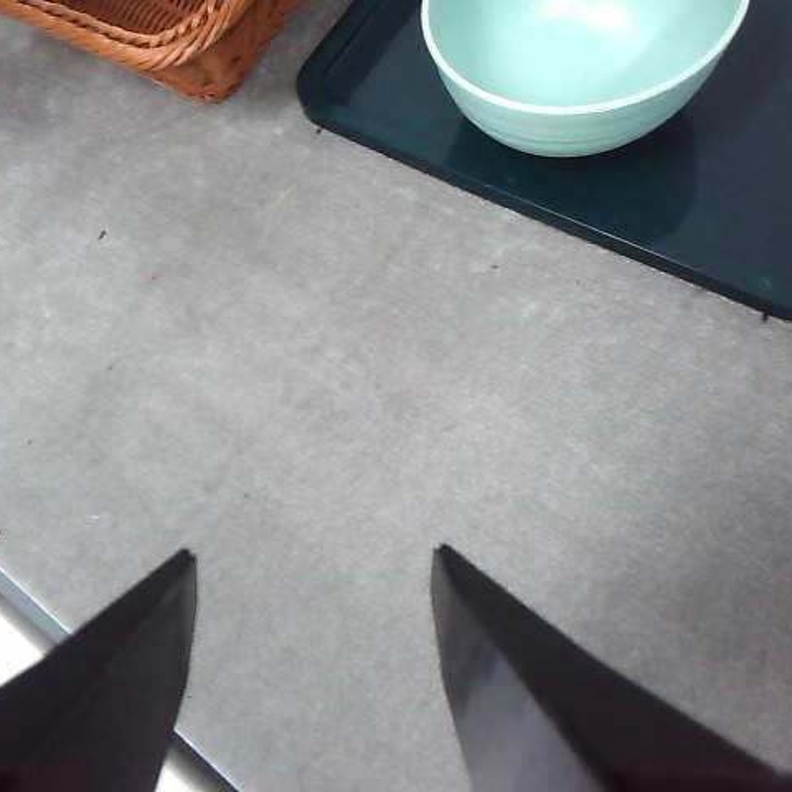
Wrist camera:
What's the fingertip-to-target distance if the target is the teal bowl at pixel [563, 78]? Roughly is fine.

approx. 30 centimetres

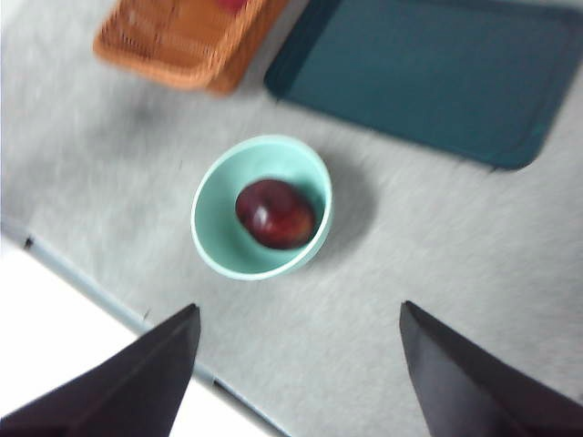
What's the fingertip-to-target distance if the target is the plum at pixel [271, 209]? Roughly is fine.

approx. 20 centimetres

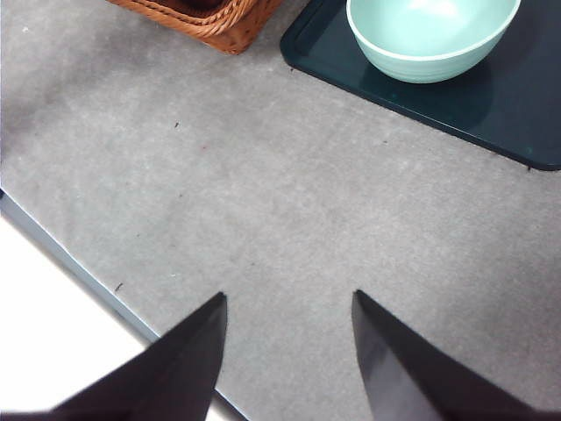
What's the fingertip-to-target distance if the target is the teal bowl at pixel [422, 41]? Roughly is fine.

approx. 30 centimetres

